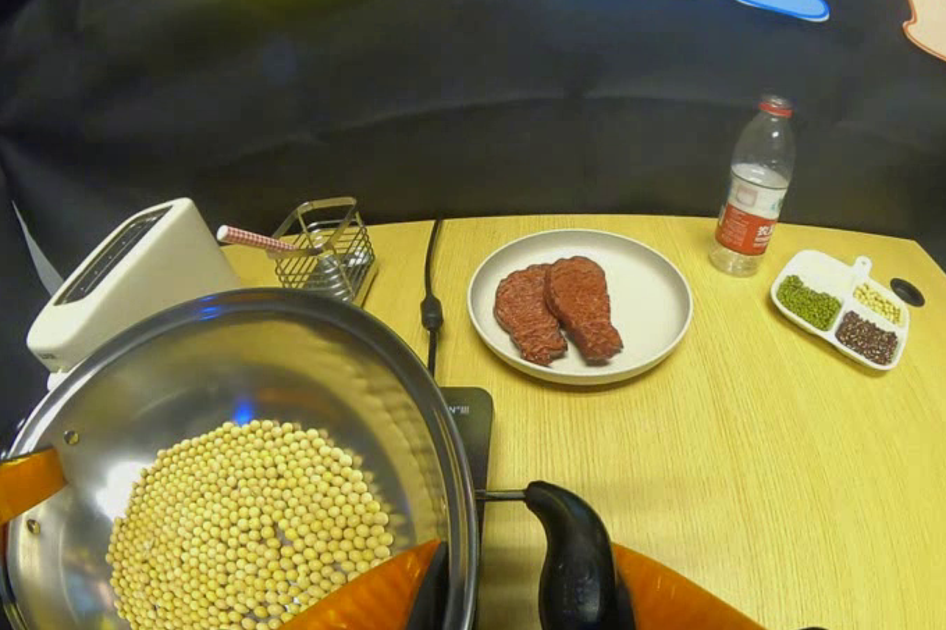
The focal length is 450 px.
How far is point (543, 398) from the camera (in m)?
0.360
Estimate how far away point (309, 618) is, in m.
0.079
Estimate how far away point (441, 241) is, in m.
0.522
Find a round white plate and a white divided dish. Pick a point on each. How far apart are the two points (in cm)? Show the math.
Round white plate: at (647, 287), depth ≈ 42.6 cm
White divided dish: at (825, 276), depth ≈ 40.9 cm
Offset across the image ≈ 22.4 cm
Depth offset = 42.6 - 40.9 = 1.7 cm
Distance = √(offset across the image² + depth offset²) = √(22.4² + 1.7²) = 22.5 cm
